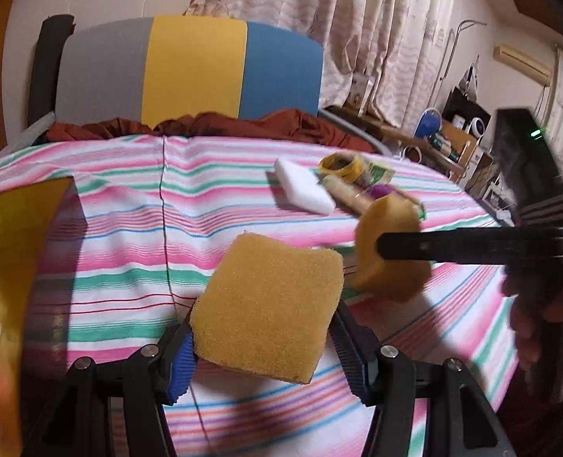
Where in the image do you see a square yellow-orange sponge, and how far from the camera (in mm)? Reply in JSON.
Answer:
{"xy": [270, 310], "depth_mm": 105}

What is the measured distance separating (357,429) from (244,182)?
0.29 m

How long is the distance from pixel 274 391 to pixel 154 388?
0.09m

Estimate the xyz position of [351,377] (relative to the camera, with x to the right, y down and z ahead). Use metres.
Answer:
(0.028, 0.056, 0.077)

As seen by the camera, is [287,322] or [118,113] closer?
[287,322]

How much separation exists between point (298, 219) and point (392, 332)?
6.05 inches

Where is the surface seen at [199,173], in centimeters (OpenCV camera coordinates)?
(-11.0, -7.5, 30.8)

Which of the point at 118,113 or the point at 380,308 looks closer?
the point at 380,308

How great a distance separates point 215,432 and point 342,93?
1.47m

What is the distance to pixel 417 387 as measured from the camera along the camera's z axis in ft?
0.20

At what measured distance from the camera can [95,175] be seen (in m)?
0.24

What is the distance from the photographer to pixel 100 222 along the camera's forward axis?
18.9cm

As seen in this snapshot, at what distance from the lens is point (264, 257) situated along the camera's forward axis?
12.4cm

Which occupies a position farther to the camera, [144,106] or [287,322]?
[144,106]

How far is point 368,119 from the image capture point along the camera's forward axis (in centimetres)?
112.8

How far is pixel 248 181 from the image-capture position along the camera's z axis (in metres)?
0.31

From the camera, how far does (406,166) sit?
0.63 m

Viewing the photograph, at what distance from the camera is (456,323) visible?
0.638 feet
